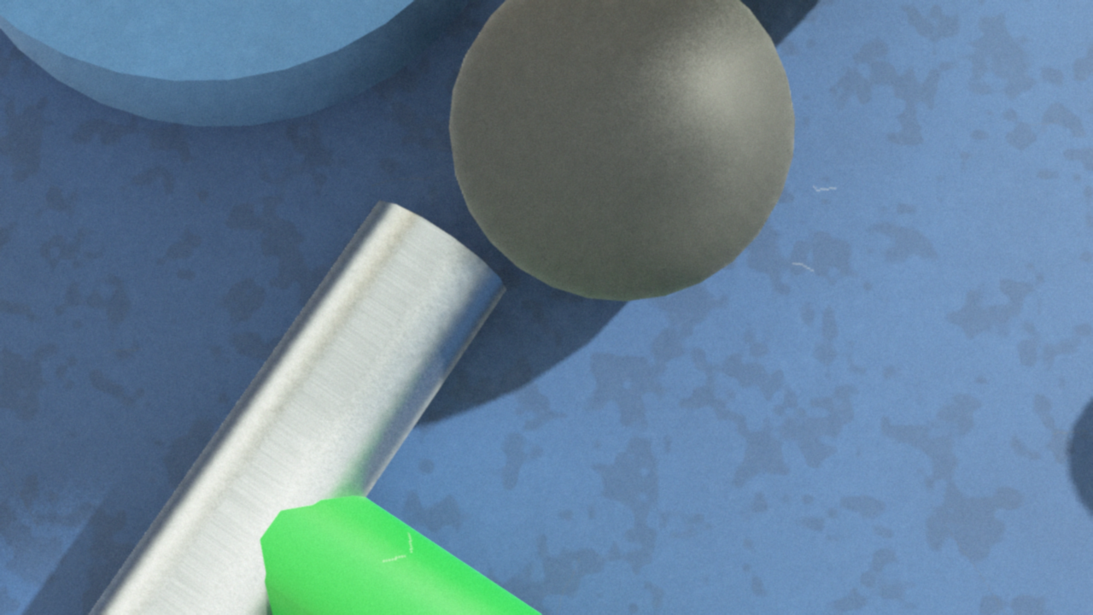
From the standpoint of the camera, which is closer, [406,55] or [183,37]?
[183,37]

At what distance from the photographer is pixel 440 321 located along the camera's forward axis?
0.945ft

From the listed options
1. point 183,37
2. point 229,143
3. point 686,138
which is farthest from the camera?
point 229,143

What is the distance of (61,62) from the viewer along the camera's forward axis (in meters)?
0.30

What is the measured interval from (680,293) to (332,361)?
6.7 centimetres

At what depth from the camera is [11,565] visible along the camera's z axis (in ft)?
0.99

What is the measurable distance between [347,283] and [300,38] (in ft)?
0.14

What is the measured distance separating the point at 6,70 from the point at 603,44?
122 mm

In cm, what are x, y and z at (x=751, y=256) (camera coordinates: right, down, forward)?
(3.7, -0.9, 31.5)

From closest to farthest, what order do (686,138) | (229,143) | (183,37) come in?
(686,138), (183,37), (229,143)

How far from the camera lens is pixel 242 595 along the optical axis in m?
0.28

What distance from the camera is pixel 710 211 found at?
0.885 ft

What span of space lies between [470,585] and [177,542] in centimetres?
4.7

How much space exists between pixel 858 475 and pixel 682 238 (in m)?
0.06

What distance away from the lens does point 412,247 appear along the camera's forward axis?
28.8 centimetres

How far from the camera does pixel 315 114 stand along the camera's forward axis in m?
0.32

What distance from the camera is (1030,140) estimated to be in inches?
12.61

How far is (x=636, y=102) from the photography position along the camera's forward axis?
0.26m

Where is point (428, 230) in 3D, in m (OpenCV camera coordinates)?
(-0.019, -0.013, 0.288)

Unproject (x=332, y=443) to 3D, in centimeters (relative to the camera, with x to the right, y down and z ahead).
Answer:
(-3.4, 2.2, 28.2)

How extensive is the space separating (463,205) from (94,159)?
67 millimetres

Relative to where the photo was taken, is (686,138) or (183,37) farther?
(183,37)
